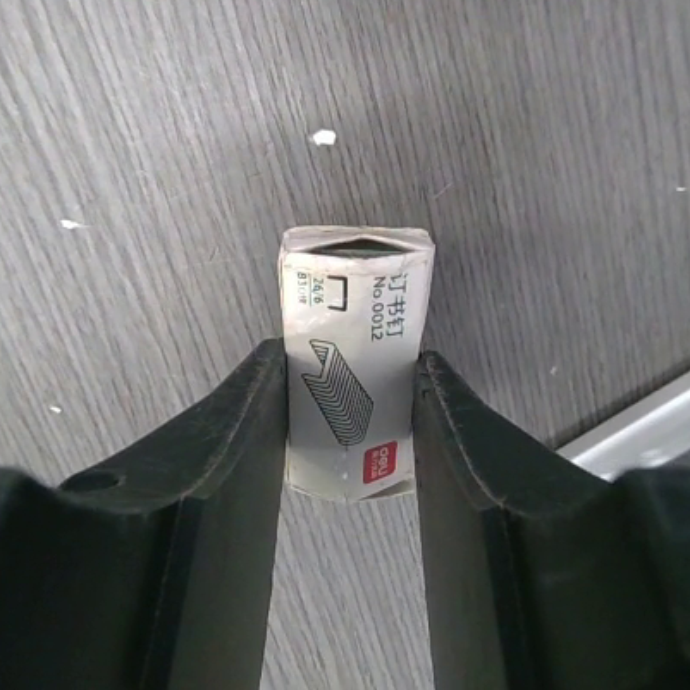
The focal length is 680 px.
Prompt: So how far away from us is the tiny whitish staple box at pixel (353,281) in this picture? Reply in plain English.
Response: Measured from the camera, the tiny whitish staple box at pixel (353,281) is 124 mm away.

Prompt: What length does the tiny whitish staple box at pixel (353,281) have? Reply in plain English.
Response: The real-world length of the tiny whitish staple box at pixel (353,281) comes to approximately 56 mm.

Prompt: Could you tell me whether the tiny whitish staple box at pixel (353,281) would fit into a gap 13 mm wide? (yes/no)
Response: No.

